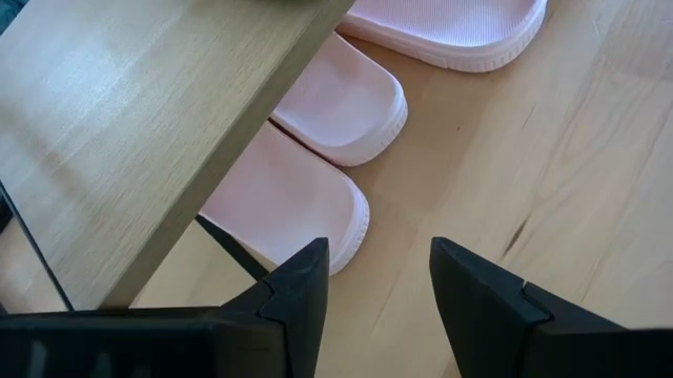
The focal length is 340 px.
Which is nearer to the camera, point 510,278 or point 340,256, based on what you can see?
point 510,278

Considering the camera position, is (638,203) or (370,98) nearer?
(638,203)

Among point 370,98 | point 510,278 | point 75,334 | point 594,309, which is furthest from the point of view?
point 370,98

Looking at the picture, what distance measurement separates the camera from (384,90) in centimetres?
26.8

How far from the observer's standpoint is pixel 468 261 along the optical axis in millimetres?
82

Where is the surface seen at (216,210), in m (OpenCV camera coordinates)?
(-0.108, 0.016, 0.296)

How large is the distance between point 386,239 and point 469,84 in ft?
0.433

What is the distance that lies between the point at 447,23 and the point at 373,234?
0.177 meters

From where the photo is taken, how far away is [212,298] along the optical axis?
269 mm

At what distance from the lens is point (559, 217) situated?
0.205 metres

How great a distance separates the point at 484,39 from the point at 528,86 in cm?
4.9

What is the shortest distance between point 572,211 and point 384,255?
4.67 inches

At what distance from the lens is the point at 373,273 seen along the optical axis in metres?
0.233

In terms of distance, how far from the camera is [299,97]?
302mm

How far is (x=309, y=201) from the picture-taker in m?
0.267

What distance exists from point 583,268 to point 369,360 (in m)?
0.138

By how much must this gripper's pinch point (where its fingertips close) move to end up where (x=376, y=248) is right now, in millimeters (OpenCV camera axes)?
(16, 20, 129)

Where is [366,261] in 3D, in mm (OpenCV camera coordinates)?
(19, 49, 238)

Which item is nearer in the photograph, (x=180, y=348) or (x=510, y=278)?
(x=180, y=348)

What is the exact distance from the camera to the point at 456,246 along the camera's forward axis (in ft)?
0.310

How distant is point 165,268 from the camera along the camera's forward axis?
0.295 meters

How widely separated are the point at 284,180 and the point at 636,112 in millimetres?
245

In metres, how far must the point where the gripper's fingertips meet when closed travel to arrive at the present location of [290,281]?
0.042

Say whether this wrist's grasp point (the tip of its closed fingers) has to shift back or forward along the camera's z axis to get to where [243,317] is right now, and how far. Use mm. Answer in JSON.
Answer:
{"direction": "back", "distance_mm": 51}

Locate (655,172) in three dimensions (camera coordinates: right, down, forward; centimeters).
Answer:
(18.4, -1.2, 19.6)

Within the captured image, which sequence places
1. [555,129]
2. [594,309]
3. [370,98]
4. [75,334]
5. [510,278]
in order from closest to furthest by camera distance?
[75,334] < [510,278] < [594,309] < [555,129] < [370,98]

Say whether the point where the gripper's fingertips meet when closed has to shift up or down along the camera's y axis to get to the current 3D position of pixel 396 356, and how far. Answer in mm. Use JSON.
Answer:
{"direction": "down", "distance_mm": 83}
